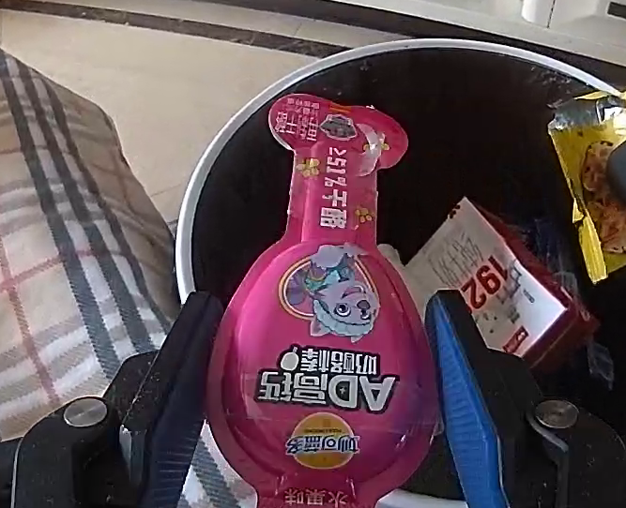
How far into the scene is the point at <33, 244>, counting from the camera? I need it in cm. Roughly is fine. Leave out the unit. 21
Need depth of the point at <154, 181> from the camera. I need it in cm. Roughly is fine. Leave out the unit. 92
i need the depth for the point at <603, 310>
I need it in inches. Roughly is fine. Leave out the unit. 10
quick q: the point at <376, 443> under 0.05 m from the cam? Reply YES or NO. NO
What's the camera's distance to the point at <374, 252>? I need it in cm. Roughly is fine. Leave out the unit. 12
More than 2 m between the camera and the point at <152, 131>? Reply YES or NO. NO
